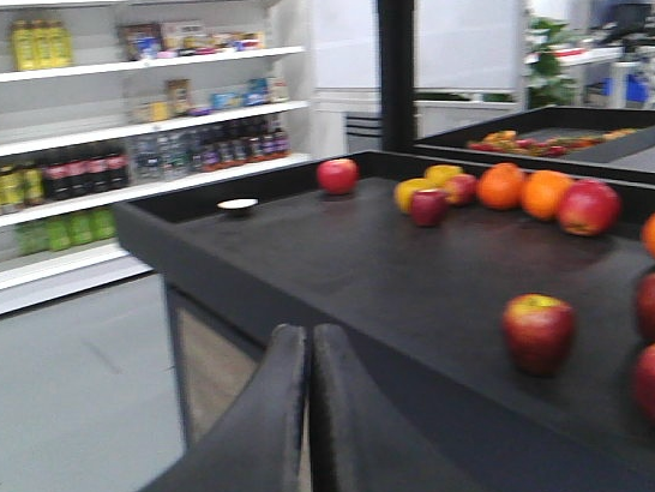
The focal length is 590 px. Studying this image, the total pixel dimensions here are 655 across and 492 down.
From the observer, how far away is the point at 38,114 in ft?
9.589

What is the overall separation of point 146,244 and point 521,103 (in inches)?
57.81

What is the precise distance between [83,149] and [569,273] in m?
2.711

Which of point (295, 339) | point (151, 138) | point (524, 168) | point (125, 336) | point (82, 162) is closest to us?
point (295, 339)

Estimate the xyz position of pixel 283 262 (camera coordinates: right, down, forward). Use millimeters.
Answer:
(-77, 29, 1033)

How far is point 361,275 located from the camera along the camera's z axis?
3.136 ft

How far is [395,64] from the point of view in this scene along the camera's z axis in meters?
1.547

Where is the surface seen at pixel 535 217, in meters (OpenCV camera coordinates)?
(0.405, -0.055, 1.177)

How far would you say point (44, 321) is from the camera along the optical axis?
2.605m

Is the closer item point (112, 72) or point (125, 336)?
point (125, 336)

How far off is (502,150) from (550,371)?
1172 millimetres

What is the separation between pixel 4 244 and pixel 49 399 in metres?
1.305

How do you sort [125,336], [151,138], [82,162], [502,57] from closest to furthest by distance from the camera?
[502,57] → [125,336] → [82,162] → [151,138]

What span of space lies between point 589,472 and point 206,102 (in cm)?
331.3

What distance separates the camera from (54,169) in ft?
9.238

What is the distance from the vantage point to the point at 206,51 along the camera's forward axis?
316.2 centimetres

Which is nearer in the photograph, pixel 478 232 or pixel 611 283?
pixel 611 283

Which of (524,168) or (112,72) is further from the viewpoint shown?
(112,72)

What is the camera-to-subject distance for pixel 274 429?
8.0 cm

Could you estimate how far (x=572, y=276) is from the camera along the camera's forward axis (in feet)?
2.929

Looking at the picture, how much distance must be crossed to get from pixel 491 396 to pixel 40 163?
2923mm

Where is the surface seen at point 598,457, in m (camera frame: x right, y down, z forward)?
(0.187, 0.147, 0.428)

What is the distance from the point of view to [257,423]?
0.082m
